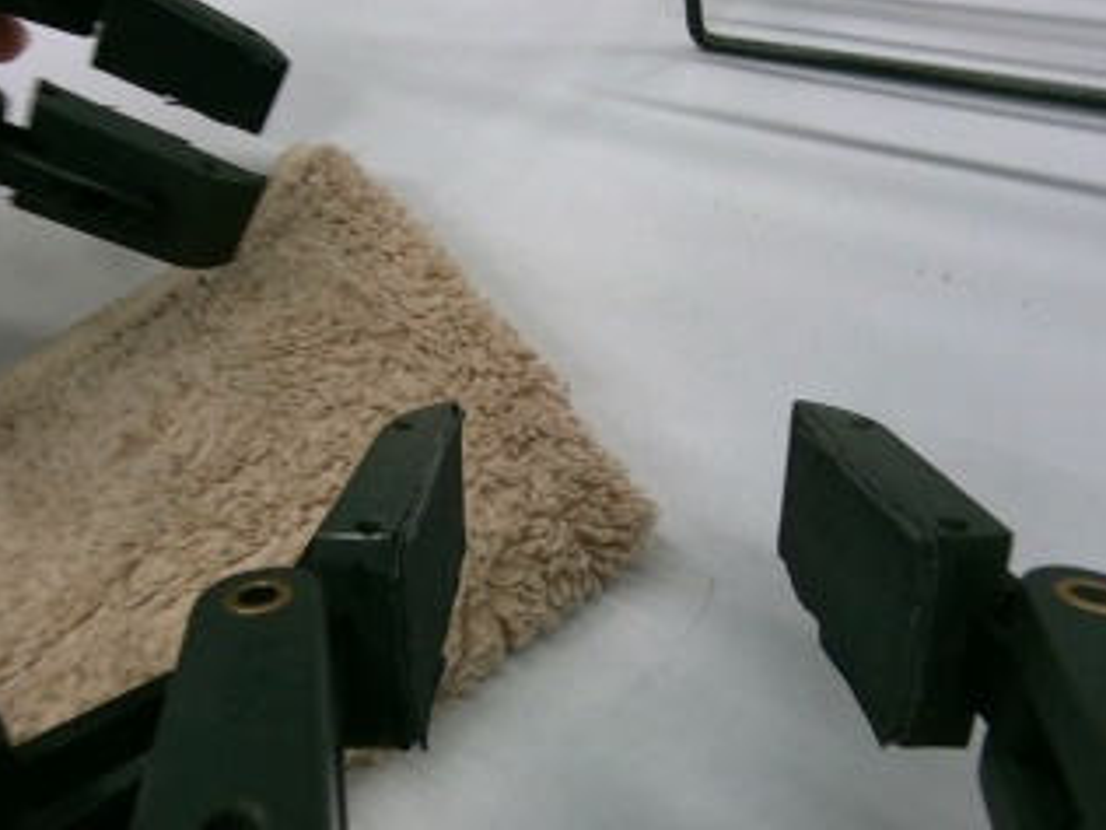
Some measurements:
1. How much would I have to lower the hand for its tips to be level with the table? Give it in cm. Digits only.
3
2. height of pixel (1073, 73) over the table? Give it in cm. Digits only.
0
